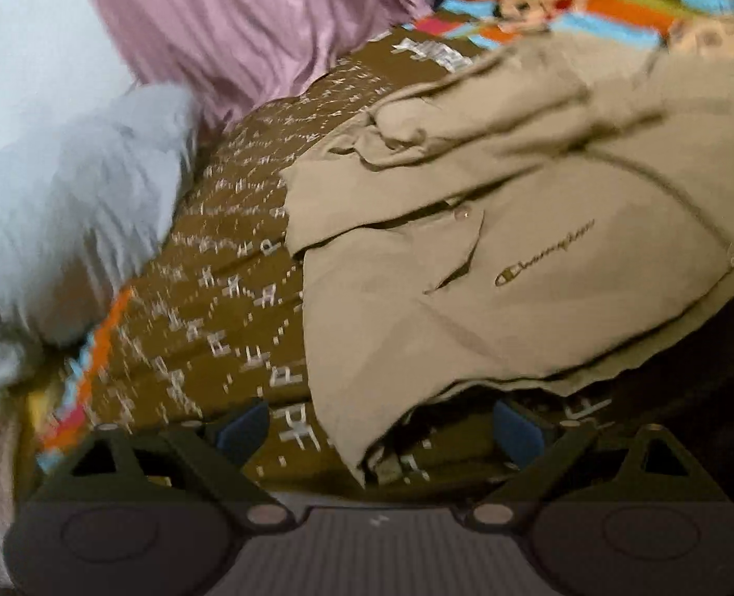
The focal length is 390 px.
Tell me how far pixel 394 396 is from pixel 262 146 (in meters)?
0.758

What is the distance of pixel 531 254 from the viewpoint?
22.8 centimetres

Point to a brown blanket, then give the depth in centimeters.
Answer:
(231, 282), 45.5 centimeters

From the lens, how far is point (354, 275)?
291 mm

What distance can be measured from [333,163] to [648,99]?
1.317 ft

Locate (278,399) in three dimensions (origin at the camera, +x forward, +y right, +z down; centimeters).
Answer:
(27.5, -6.6, 7.5)

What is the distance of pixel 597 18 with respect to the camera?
50.4 cm

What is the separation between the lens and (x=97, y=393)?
1.550 ft

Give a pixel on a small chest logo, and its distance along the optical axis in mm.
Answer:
(546, 253), 221 mm

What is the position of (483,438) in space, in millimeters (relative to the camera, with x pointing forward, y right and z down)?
(192, 62, 76)

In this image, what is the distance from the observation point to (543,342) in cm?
19.3

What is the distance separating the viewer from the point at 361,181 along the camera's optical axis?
442 millimetres

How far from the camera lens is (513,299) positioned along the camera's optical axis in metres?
0.217

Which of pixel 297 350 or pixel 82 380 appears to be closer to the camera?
pixel 297 350

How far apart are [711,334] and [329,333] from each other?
24.5cm

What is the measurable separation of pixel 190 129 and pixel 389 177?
72.6 cm

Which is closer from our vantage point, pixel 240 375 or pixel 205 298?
pixel 240 375

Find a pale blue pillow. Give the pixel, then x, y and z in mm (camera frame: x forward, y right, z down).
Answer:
(65, 219), at (557, -575, -153)

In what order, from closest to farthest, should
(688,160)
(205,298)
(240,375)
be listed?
1. (688,160)
2. (240,375)
3. (205,298)

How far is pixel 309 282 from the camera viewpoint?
1.106 feet
